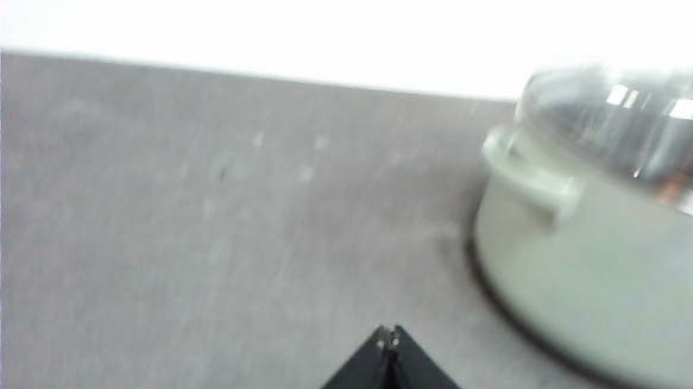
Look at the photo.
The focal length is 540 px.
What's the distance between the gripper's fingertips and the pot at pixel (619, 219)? 7.9 in.
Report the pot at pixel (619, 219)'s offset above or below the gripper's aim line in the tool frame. Down 0.8 in.
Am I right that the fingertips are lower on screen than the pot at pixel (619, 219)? Yes.
